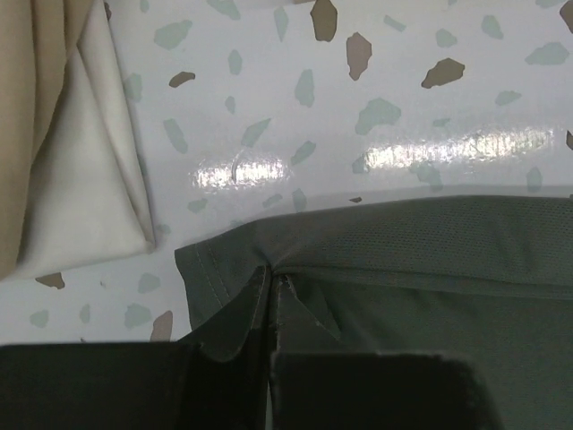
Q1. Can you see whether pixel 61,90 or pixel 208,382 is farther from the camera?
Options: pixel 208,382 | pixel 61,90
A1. pixel 61,90

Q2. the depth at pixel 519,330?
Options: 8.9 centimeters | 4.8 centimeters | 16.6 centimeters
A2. 16.6 centimeters

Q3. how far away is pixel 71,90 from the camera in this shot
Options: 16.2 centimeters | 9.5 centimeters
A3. 16.2 centimeters

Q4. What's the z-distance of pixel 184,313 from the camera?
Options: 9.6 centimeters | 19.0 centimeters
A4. 19.0 centimeters

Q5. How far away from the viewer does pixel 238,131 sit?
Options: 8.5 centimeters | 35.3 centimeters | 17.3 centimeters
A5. 17.3 centimeters

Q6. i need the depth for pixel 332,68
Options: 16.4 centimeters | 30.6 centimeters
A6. 16.4 centimeters

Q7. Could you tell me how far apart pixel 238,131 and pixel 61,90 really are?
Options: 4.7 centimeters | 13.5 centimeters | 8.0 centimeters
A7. 8.0 centimeters

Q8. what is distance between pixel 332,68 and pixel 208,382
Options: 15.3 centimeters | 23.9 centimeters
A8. 15.3 centimeters

